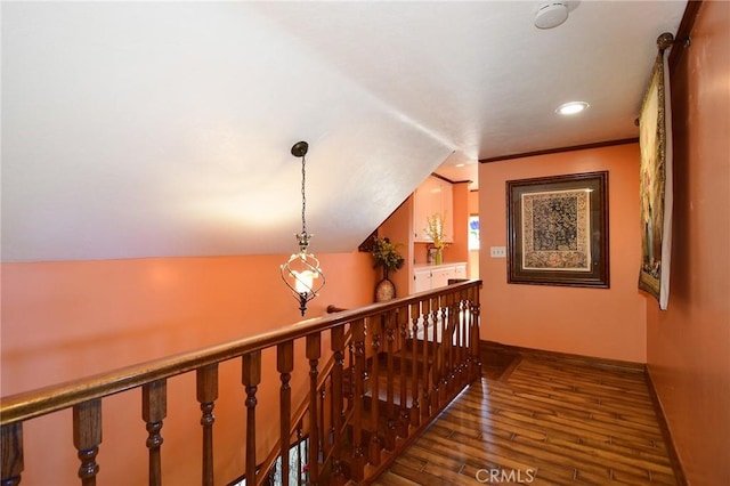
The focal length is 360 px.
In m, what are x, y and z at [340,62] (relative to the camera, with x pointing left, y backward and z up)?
(0.13, -1.88, 0.95)

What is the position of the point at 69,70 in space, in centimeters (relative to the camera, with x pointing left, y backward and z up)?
(119, -144, 70)

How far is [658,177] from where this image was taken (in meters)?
1.71

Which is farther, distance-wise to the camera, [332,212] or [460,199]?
[460,199]

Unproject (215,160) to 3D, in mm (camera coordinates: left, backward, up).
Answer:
(899, -2137, 495)

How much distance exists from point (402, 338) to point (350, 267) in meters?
2.33

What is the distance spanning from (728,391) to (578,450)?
123cm

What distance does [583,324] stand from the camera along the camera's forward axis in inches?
141

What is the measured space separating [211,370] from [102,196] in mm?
1492

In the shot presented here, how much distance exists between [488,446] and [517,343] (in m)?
1.99

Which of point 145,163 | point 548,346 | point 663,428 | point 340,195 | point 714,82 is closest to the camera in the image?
point 714,82

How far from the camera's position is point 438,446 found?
217 cm

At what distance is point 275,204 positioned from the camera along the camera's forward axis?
2.85 m

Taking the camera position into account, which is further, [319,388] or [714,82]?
[319,388]

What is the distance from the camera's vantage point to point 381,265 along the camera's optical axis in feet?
15.4

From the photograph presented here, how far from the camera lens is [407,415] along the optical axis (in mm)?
2150

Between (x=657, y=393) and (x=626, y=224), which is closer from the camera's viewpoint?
(x=657, y=393)

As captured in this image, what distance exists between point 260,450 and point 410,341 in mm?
1915

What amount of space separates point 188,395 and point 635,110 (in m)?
4.09

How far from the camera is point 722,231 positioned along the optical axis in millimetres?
1186

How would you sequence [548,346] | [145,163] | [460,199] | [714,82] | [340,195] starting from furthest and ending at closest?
1. [460,199]
2. [548,346]
3. [340,195]
4. [145,163]
5. [714,82]

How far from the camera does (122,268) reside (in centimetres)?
251

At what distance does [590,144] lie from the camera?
348 centimetres
